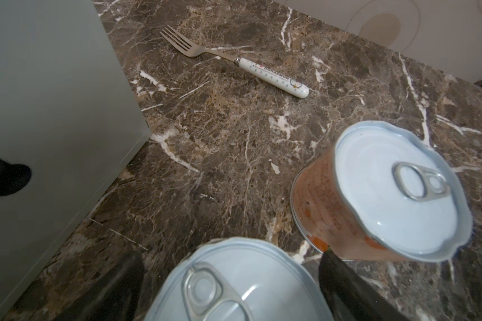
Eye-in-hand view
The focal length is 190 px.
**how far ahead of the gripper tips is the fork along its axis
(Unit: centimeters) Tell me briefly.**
Looks like 20cm.

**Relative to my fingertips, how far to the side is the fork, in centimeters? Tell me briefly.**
Around 6cm to the left.

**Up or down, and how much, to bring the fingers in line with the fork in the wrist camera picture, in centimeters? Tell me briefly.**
You need 10cm up.

